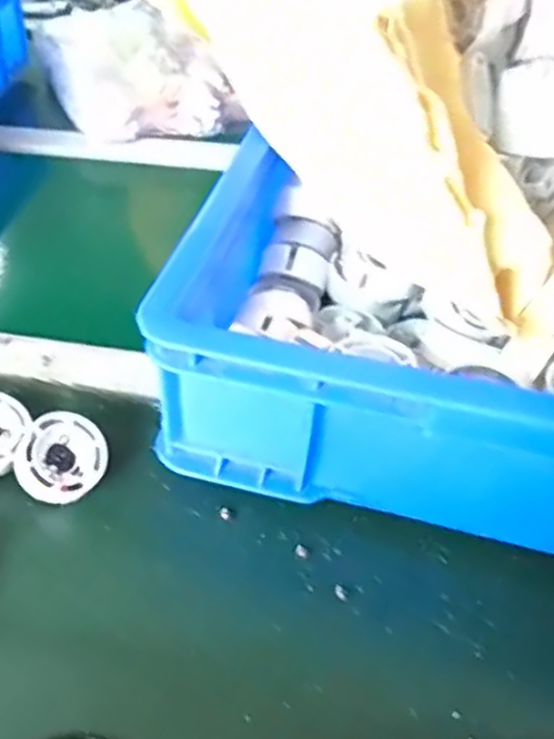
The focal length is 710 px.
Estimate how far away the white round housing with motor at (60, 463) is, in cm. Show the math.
Edges: (13, 458), (108, 457)
Real size ~ 6.2 cm
Size in the image = sqrt((108 - 13)**2 + (458 - 457)**2) = 95 px
Distance = focal length * real size / size in the image = 710 * 6.2 / 95 = 46.3 cm
